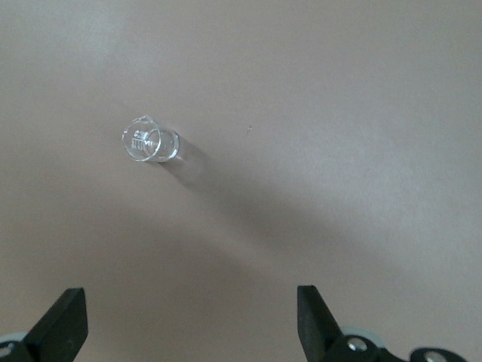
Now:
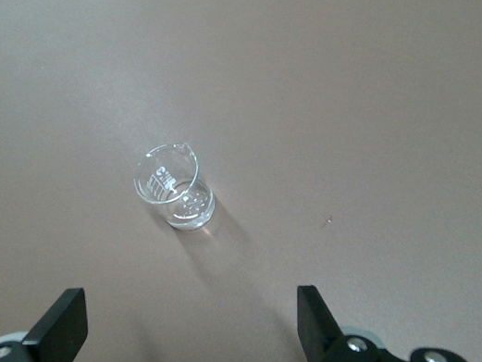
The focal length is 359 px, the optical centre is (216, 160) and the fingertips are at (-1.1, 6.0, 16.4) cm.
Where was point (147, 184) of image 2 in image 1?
[132, 146]
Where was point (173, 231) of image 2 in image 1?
[159, 165]
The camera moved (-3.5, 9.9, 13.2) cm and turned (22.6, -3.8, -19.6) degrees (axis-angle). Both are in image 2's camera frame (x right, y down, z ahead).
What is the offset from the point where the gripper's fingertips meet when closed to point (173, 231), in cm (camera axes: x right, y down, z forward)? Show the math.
Match in image 1: (159, 165)
Lens distortion: small
Without the rotation = (159, 165) rotated by (-22.6, 3.8, 19.6) degrees = (156, 294)
Parallax in y = 294 - 231 = 63 px
Pixels from centre = 294 - 160 = 134 px
Depth = (focal length * move down - pixels from centre * move ahead) / parallax = (359 * 9.9 - 134 * 13.2) / 63 = (3554.1 - 1768.8) / 63 = 1785.3 / 63 = 28.3 cm
Right of the camera = (x - centre x) * depth / focal length = (173 - 216) * 28.3 / 359 = -3.4 cm
Down from the camera = (y - centre y) * depth / focal length = (231 - 160) * 28.3 / 359 = 5.6 cm
From the fingertips = (right, down, depth) - fingertips = (-3.4, 5.6, 28.3) - (-1.1, 6.0, 16.4) = (-2.3, -0.4, 11.9) cm
Between the fingers? no
